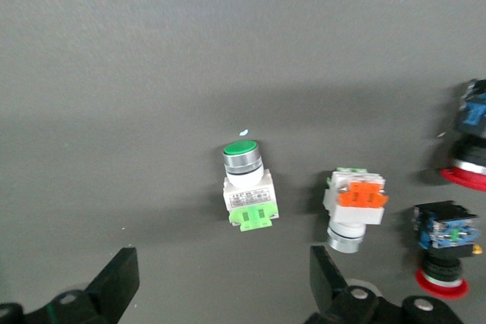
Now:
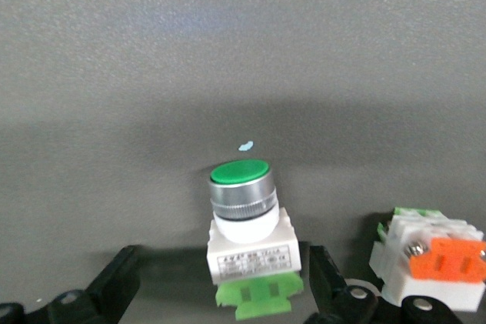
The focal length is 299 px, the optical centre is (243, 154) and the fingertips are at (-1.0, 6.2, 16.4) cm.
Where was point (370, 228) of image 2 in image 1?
[322, 180]
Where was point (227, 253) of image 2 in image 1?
[234, 192]
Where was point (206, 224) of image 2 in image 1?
[222, 179]
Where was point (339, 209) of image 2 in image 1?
[302, 169]
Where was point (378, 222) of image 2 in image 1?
[327, 176]
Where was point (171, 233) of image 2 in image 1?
[201, 185]
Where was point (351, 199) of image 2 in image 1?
[309, 163]
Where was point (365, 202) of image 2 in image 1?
[319, 164]
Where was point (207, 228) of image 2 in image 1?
[222, 181]
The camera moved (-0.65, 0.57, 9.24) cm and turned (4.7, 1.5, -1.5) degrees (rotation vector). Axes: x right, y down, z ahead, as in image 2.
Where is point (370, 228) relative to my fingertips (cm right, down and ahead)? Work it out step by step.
In image 1: (322, 180)
Lens distortion: small
Without the rotation = (322, 180) rotated by (-4.7, -1.5, 1.5) degrees = (313, 207)
Parallax in x = 313 - 370 = -57 px
Pixels from centre = 313 - 243 = 70 px
Depth = (focal length × move right - pixels from centre × move ahead) / parallax = (299 × (-0.65) - 70 × 9.24) / (-57) = (-194.35 - 646.8) / (-57) = -841.15 / (-57) = 14.8 cm
Right of the camera = (x - centre x) × depth / focal length = (370 - 243) × 14.8 / 299 = 6.3 cm
Down from the camera = (y - centre y) × depth / focal length = (228 - 154) × 14.8 / 299 = 3.7 cm
Offset = (right, down, depth) - fingertips = (6.3, 3.7, 14.8) - (-1.0, 6.2, 16.4) = (7.3, -2.5, -1.6) cm
Between the fingers? no
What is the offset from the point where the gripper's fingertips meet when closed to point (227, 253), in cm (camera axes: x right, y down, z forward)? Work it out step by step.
In image 1: (234, 192)
Lens distortion: small
Without the rotation = (234, 192) rotated by (-4.7, -1.5, 1.5) degrees = (225, 217)
Parallax in y = 217 - 253 = -36 px
Pixels from centre = 217 - 154 = 63 px
Depth = (focal length × move down - pixels from centre × move ahead) / parallax = (299 × 0.57 - 63 × 9.24) / (-36) = (170.43 - 582.12) / (-36) = -411.69 / (-36) = 11.4 cm
Right of the camera = (x - centre x) × depth / focal length = (227 - 243) × 11.4 / 299 = -0.6 cm
Down from the camera = (y - centre y) × depth / focal length = (253 - 154) × 11.4 / 299 = 3.8 cm
Offset = (right, down, depth) - fingertips = (-0.6, 3.8, 11.4) - (-1.0, 6.2, 16.4) = (0.4, -2.4, -5.0) cm
Between the fingers? no
